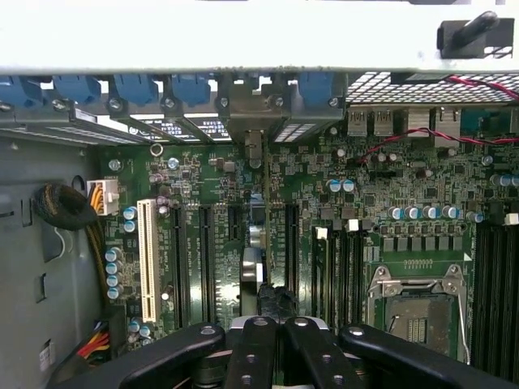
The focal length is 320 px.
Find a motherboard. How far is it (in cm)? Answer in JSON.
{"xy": [366, 239], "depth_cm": 23.5}
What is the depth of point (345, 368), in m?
0.074
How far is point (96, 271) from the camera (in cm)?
22.9
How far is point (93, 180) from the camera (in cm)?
22.7
